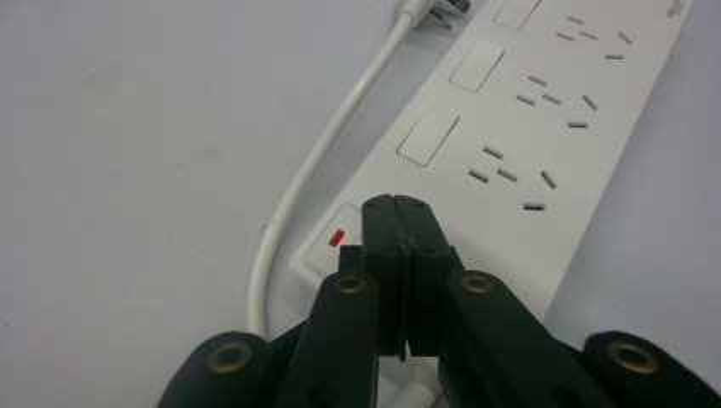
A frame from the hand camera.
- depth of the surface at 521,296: 126 millimeters
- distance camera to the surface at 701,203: 162 millimeters
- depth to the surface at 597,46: 168 millimeters
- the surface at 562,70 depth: 164 millimeters
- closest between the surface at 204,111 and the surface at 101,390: the surface at 101,390
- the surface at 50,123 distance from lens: 197 millimeters
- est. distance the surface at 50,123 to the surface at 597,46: 279 millimeters
